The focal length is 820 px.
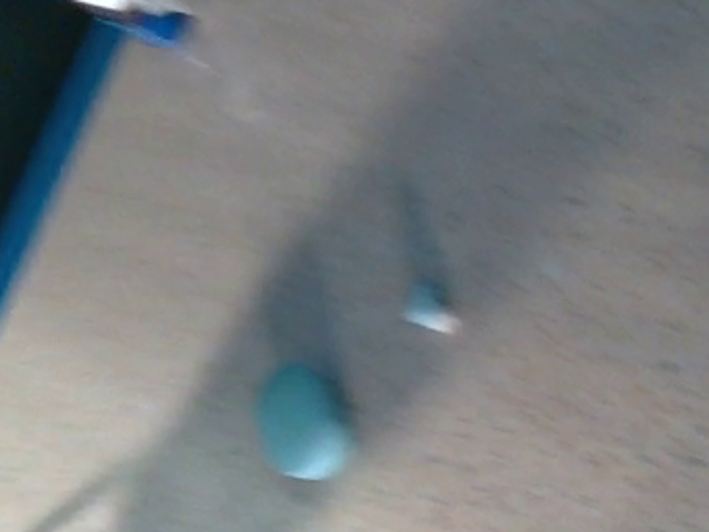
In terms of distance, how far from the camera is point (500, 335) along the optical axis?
358mm

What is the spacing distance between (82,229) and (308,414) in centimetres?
32.1

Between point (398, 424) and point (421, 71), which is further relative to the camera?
point (421, 71)

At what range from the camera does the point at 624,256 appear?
33.2 centimetres

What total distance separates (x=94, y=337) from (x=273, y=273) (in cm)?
16.6

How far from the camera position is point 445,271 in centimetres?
39.1

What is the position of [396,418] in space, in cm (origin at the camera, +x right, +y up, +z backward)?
(2.0, -7.2, -37.7)

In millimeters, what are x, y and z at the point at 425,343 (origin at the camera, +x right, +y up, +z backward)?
(34, -37, -383)

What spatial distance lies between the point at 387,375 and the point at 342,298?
57 millimetres

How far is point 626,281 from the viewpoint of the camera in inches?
12.90

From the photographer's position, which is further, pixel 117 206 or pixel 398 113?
pixel 117 206

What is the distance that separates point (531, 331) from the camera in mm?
348

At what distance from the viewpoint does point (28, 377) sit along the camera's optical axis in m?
0.605

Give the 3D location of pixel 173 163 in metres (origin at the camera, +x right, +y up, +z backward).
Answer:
(-0.121, 0.068, -0.583)

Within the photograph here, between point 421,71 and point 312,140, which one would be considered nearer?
point 421,71

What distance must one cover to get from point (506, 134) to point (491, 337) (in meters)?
0.104

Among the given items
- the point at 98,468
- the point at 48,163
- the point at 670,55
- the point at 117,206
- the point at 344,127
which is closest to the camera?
the point at 670,55

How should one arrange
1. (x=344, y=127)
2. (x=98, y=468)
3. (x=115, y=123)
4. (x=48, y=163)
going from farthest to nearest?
(x=48, y=163) → (x=115, y=123) → (x=98, y=468) → (x=344, y=127)

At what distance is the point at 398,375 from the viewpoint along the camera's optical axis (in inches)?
15.21

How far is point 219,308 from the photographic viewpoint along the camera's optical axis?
492 millimetres

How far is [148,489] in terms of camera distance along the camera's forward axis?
47.4 centimetres

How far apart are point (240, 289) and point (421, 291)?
144 mm

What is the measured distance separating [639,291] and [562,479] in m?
0.082
